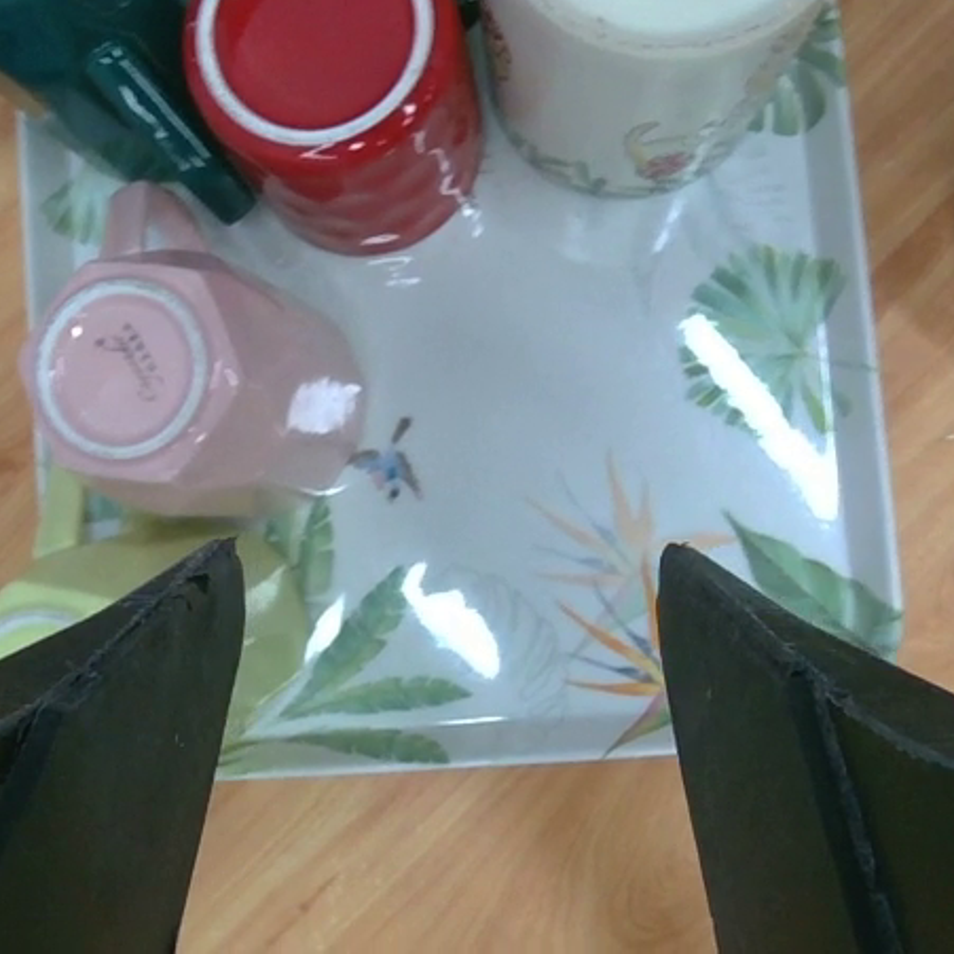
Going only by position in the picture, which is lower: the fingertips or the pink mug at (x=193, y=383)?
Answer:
the fingertips
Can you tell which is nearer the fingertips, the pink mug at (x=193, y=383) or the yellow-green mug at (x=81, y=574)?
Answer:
the pink mug
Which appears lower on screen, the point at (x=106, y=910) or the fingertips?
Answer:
the point at (x=106, y=910)
